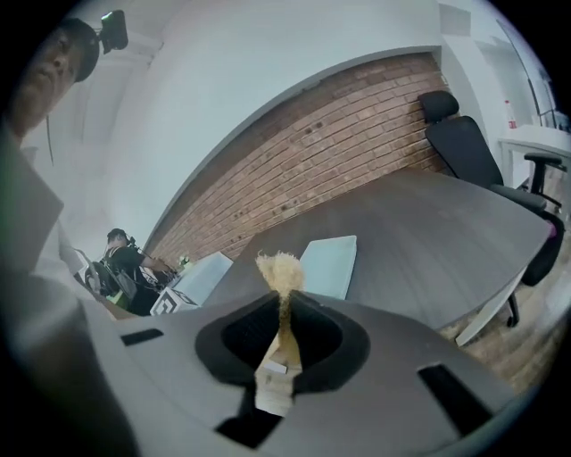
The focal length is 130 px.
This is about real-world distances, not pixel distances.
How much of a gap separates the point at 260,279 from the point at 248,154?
2.532ft

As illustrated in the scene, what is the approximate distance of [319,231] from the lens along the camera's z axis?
558 mm

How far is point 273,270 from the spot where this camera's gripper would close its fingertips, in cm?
1.7

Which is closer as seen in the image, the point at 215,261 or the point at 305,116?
the point at 305,116

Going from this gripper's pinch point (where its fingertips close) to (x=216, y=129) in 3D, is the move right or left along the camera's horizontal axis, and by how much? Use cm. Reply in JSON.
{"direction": "left", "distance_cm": 39.7}

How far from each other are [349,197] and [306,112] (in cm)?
55.5

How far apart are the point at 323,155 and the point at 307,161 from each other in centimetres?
10.1

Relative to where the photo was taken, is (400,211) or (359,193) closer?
(400,211)

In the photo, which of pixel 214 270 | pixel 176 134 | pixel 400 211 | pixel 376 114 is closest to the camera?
pixel 400 211

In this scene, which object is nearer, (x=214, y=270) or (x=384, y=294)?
(x=384, y=294)

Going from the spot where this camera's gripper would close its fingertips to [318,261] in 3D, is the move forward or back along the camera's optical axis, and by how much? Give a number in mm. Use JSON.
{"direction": "forward", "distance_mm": 295}

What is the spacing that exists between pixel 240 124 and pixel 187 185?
677mm

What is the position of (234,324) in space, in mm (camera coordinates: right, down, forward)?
(-27, 53, 61)

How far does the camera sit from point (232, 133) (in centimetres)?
66.7

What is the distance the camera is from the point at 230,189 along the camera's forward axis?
974 mm

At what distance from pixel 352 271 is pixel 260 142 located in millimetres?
857

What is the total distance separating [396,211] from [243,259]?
0.75 metres

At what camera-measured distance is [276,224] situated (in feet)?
3.31

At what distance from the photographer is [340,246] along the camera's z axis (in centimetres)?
39.1

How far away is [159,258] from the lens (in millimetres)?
1899

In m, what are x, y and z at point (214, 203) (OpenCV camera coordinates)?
(-0.584, -0.189, 1.064)

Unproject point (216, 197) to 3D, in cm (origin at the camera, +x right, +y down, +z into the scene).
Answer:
(-55.4, -22.8, 103.6)

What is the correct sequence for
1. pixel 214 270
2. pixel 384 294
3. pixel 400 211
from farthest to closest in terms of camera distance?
pixel 214 270 > pixel 400 211 > pixel 384 294

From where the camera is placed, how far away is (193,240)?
4.459ft

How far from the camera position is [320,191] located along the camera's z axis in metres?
0.83

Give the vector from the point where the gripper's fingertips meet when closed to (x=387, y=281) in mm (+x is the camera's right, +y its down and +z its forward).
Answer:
(220, 62, 118)

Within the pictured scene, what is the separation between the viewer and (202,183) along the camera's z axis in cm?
100.5
